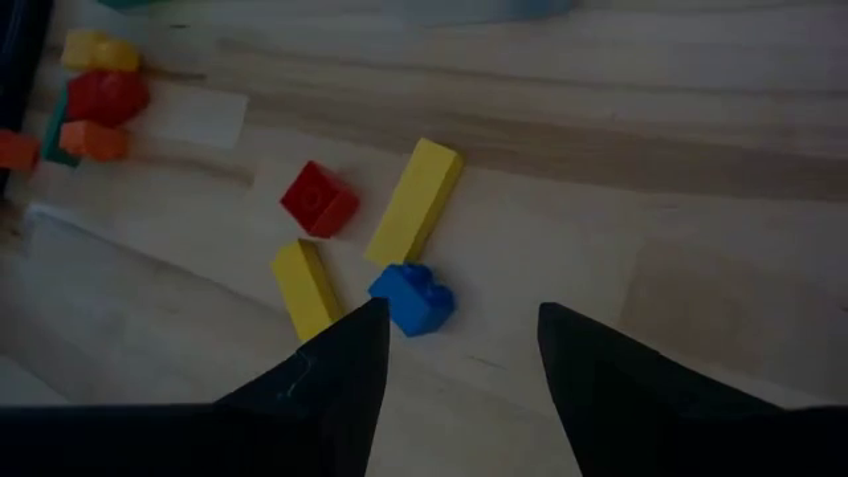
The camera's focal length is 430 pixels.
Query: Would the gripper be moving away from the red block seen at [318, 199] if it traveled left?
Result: No.
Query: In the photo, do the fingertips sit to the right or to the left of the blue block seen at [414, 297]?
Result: right
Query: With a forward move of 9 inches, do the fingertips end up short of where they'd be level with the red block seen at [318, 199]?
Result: No.
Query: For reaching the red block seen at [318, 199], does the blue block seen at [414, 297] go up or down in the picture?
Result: up
